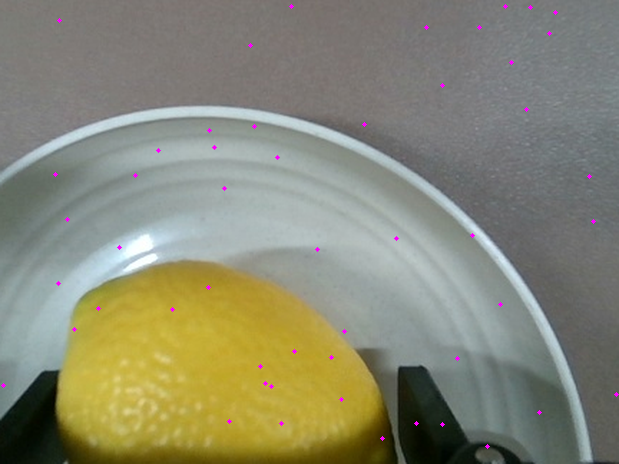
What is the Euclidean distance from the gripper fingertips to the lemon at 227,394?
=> The gap between the jaw tips and the lemon at 227,394 is about 5.2 cm.
